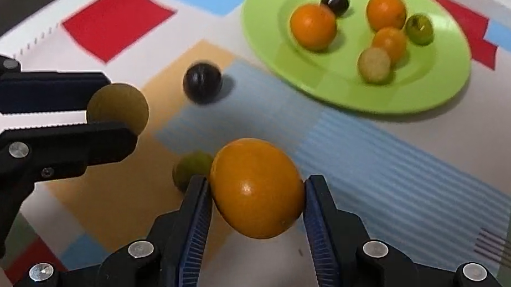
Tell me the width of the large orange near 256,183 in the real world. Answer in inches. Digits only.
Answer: 1.2
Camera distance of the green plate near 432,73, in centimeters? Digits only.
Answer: 26.5
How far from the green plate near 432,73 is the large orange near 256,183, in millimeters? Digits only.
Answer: 224
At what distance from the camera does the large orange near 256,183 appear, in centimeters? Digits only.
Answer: 10.5
